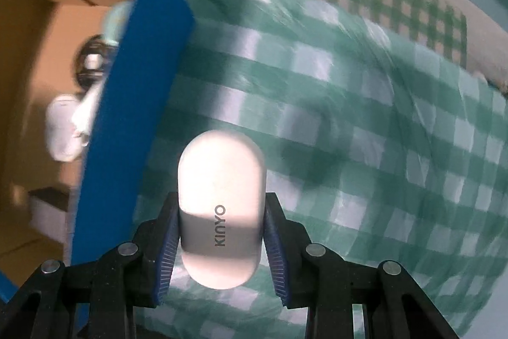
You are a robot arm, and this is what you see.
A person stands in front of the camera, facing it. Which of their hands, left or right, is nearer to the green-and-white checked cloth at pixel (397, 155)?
Left.
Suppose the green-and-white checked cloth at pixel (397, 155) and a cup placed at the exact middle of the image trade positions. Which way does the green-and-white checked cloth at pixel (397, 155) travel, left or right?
Left.
